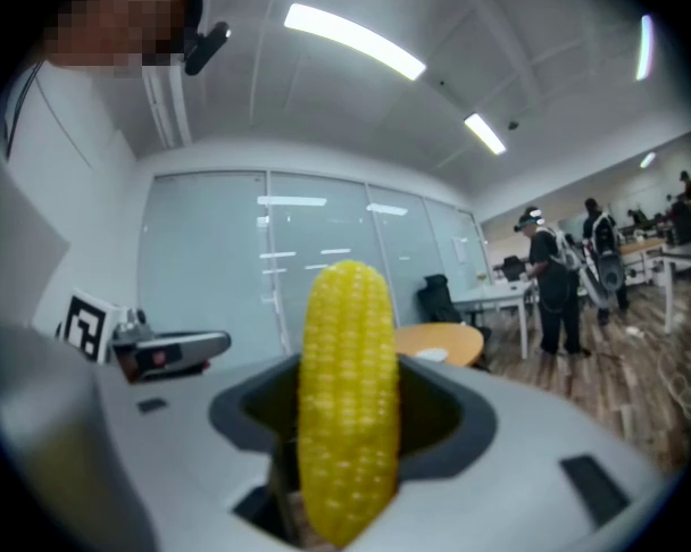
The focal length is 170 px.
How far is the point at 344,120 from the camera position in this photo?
2023 mm

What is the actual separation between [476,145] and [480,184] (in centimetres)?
95.7

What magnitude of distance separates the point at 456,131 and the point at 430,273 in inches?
108.51

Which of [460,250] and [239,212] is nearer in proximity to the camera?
[239,212]

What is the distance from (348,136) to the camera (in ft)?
6.456

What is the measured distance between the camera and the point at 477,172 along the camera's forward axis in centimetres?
299.4

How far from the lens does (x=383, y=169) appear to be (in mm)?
2125

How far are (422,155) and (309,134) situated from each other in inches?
91.25

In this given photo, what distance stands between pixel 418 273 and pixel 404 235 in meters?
0.497

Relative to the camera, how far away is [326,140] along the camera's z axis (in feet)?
5.880

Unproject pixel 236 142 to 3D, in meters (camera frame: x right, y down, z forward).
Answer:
(-1.111, -1.356, 1.302)

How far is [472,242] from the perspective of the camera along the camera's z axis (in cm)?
302.0

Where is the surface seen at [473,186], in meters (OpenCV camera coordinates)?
(3.038, -2.119, 3.214)

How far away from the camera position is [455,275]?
7.933 ft

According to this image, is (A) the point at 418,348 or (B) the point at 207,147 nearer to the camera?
(A) the point at 418,348

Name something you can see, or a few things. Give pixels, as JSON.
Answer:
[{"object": "corn cob", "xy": [348, 395]}]

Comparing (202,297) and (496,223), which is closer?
(202,297)

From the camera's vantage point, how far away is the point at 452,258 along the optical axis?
8.109 feet
